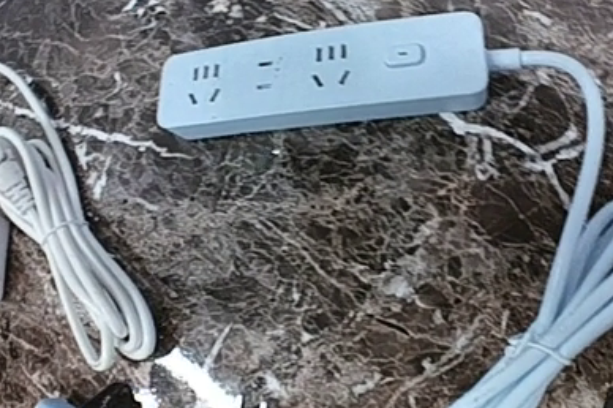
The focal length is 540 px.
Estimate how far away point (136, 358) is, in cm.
25.9
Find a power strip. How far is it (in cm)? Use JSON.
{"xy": [414, 65], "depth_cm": 25.1}
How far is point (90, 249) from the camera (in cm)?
27.1
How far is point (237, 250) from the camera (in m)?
0.274
